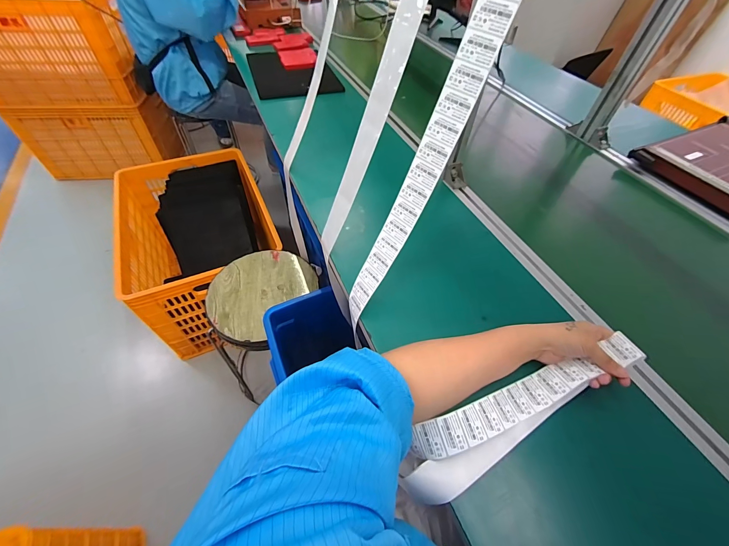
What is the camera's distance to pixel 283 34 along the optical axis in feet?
3.83

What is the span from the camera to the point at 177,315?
0.98 metres

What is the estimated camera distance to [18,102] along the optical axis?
1.35 meters

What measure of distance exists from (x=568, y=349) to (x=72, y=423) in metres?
2.04

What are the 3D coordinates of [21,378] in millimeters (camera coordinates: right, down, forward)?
(-1457, 451, 1348)

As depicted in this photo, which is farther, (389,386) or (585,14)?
(585,14)

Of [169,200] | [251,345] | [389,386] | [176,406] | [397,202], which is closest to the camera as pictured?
[389,386]

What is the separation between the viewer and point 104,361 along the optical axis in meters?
1.70

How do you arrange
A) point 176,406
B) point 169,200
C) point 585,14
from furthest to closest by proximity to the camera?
point 585,14 → point 176,406 → point 169,200

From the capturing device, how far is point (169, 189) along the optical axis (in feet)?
3.65

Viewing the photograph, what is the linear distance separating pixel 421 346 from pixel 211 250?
1002 millimetres

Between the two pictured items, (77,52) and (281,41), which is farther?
(77,52)

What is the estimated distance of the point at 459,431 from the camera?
355 mm

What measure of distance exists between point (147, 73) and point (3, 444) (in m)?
1.53

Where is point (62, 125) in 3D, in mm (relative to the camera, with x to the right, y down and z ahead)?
(-1367, -668, 1437)

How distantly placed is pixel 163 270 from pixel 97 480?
0.73m

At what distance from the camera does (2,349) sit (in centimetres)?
130.5

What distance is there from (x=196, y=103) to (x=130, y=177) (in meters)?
0.39

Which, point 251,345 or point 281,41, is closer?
point 251,345

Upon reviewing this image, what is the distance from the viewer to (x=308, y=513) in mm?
162

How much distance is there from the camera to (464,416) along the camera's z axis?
0.36 metres

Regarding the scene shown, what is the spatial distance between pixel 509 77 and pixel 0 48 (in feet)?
6.99

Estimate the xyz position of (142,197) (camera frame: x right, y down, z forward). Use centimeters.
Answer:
(-87.5, -29.9, 125.1)
